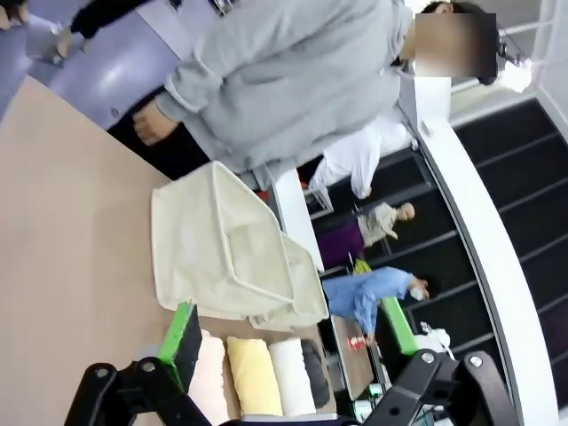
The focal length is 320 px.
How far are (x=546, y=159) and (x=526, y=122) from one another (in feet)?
2.373

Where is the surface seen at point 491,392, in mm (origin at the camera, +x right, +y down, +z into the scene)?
(64, 54, 74)

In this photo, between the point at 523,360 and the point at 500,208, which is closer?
the point at 523,360

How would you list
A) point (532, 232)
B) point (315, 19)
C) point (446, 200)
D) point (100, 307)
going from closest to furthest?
point (100, 307)
point (315, 19)
point (532, 232)
point (446, 200)

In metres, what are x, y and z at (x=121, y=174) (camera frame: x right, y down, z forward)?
(-0.270, -0.073, 0.486)

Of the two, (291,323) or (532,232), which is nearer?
(291,323)

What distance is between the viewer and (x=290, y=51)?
642 millimetres

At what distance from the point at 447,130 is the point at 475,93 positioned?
0.750 meters

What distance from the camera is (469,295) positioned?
3.694 m

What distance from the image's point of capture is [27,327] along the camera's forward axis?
241 millimetres

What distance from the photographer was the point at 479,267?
363.6cm

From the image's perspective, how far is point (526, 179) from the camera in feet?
12.140

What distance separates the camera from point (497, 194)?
383.7 centimetres

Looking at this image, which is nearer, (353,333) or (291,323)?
(291,323)

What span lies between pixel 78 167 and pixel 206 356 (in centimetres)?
32.8

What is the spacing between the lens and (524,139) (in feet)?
12.807

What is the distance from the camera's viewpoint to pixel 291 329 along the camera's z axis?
0.911 metres

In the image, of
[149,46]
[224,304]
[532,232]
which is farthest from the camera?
[532,232]

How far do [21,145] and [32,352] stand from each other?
0.804 ft

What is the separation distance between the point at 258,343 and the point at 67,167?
1.467 feet

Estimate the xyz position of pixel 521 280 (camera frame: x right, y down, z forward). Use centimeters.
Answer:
(303.7, 79.1, 326.9)

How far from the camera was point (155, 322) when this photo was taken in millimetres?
438

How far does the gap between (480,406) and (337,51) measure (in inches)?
28.17
